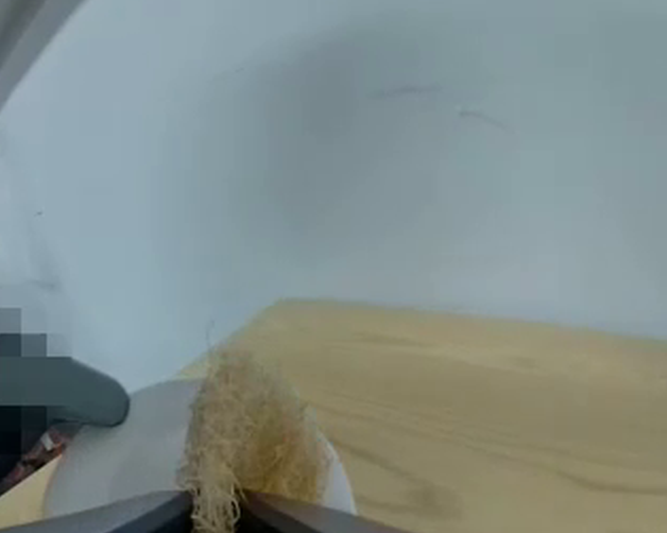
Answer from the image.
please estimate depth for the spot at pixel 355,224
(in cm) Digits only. 38.9
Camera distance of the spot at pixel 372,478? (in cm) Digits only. 17.6
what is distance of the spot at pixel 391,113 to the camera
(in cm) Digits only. 34.2
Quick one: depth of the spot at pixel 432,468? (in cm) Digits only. 18.2
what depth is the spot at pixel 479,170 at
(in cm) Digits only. 33.1
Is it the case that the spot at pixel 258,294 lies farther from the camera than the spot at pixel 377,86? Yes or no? Yes
